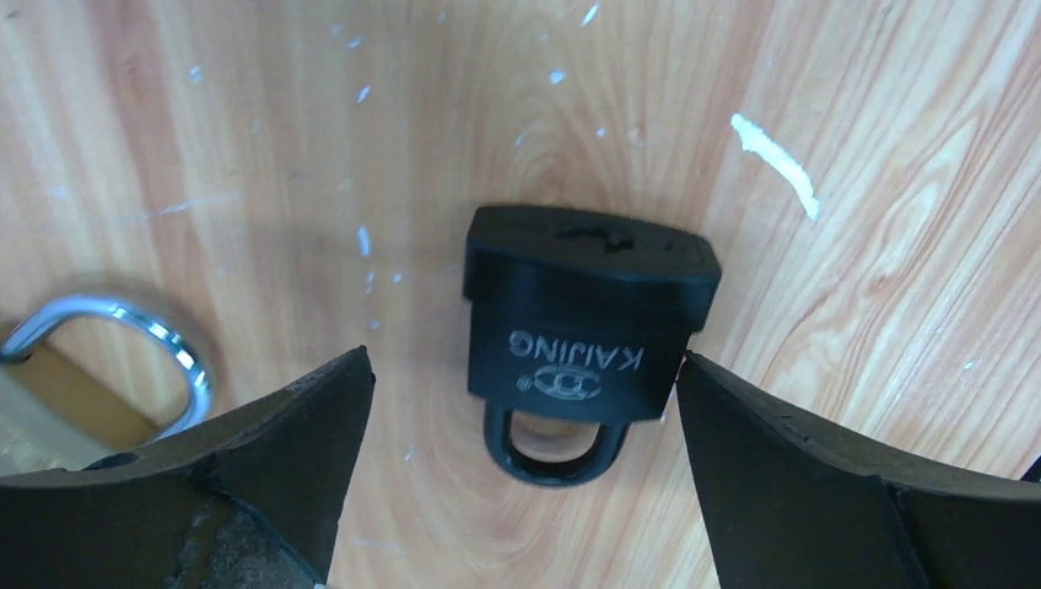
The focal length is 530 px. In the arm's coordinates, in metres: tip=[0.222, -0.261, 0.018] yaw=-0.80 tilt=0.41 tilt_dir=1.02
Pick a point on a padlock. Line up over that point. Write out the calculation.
Padlock: at (70, 422)
Where the gripper would land: (525, 361)
Offset right in the picture ≈ -0.141 m
Offset up in the picture ≈ -0.028 m
Picture right, in the arm's axes = (cos(yaw), sin(yaw)) = (cos(-0.80), sin(-0.80)) = (0.697, -0.717)
Picture up, in the arm's axes = (-sin(yaw), cos(yaw)) = (0.717, 0.697)
Move = offset right × picture right + offset up × picture up = -0.141 × (0.697, -0.717) + (-0.028) × (0.717, 0.697) = (-0.118, 0.082) m
Goal = tip + move = (0.222, -0.261) + (-0.118, 0.082) = (0.104, -0.179) m
Length of the move = √((-0.118)² + 0.082²) = 0.144 m
Lined up already (within 0.02 m)? 0.144 ≥ 0.02, so no
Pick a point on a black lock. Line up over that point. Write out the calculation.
Black lock: at (591, 285)
Where the gripper would land: (525, 361)
Offset right in the picture ≈ 0.016 m
Offset up in the picture ≈ 0.035 m
Picture right, in the arm's axes = (cos(yaw), sin(yaw)) = (cos(-0.80), sin(-0.80)) = (0.697, -0.717)
Picture up, in the arm's axes = (-sin(yaw), cos(yaw)) = (0.717, 0.697)
Move = offset right × picture right + offset up × picture up = 0.016 × (0.697, -0.717) + 0.035 × (0.717, 0.697) = (0.036, 0.013) m
Goal = tip + move = (0.222, -0.261) + (0.036, 0.013) = (0.258, -0.248) m
Length of the move = √(0.036² + 0.013²) = 0.038 m
Lined up already (within 0.02 m)? 0.038 ≥ 0.02, so no
